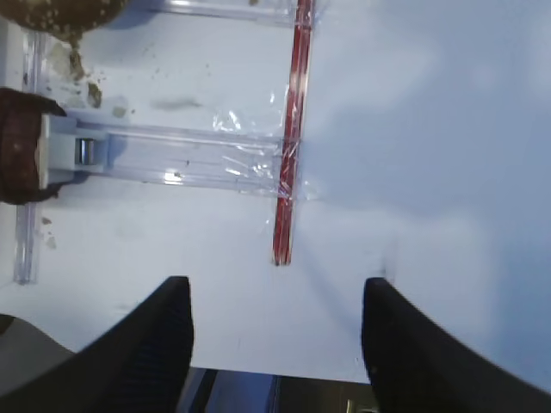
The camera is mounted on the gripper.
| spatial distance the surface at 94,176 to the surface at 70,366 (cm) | 21.8 |
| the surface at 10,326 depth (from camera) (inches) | 11.1 |
